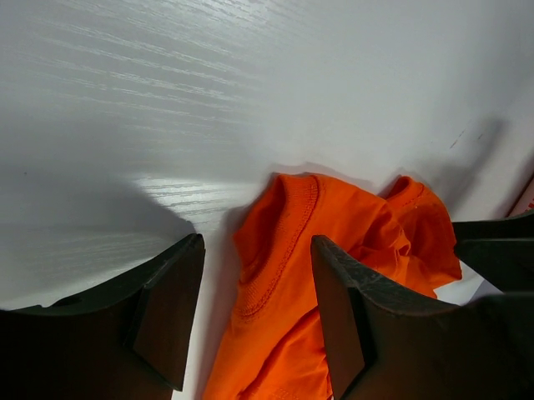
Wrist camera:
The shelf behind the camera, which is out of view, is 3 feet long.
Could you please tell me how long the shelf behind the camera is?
The shelf behind the camera is 3 feet long.
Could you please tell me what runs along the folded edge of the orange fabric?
A line of stitching
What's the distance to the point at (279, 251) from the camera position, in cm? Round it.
I'd estimate 16 centimeters.
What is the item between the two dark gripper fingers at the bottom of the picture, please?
A piece of orange cloth
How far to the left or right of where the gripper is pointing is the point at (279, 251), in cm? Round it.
1 centimeter right or so.
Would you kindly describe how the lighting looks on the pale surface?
The lighting is uneven, with soft shadows and some pale streaks of reflected light.
